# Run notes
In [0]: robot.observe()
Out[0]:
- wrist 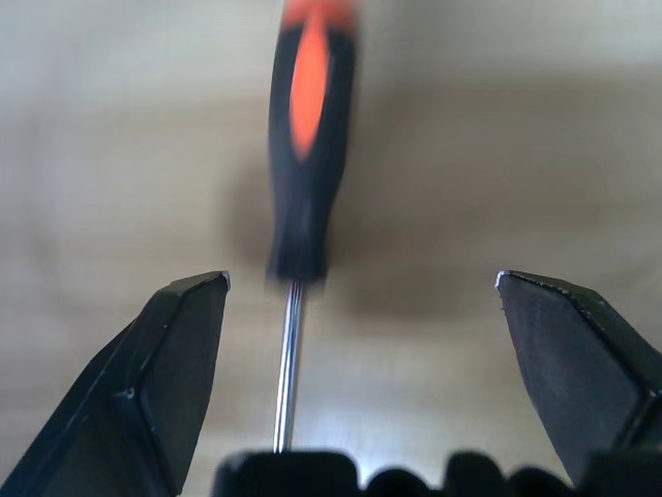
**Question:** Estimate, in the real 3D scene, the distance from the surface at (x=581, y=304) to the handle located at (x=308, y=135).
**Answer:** Roughly 0.087 m

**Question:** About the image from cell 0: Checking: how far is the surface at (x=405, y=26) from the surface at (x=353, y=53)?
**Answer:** Roughly 0.031 m

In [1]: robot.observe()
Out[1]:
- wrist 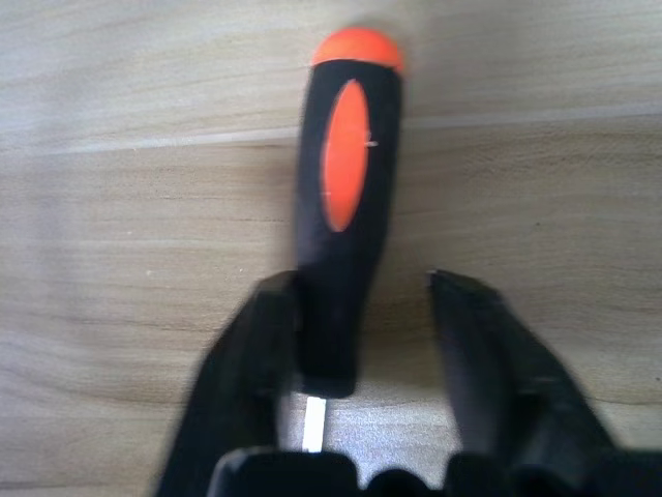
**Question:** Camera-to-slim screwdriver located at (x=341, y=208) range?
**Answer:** Roughly 0.102 m

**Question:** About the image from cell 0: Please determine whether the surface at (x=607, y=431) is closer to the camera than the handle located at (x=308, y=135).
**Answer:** Yes

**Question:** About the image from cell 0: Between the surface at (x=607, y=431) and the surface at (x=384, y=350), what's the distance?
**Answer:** Roughly 0.079 m

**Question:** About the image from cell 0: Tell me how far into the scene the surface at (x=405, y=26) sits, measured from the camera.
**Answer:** Roughly 0.143 m

